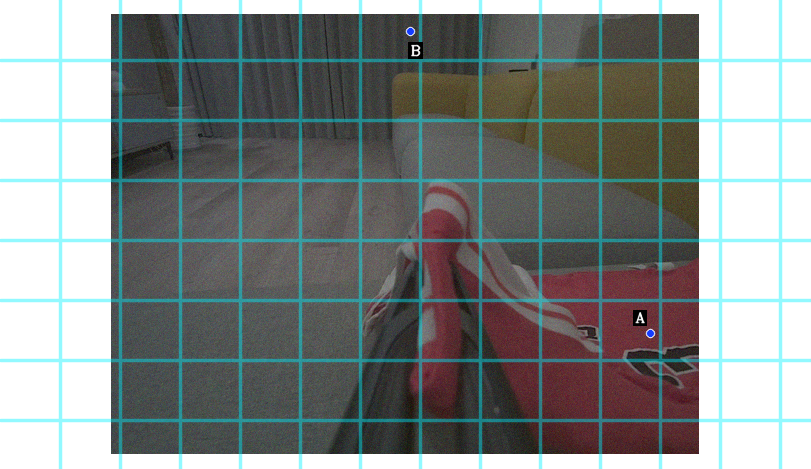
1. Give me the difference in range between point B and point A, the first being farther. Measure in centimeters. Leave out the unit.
279.3
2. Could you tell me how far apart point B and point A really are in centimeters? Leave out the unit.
350.3
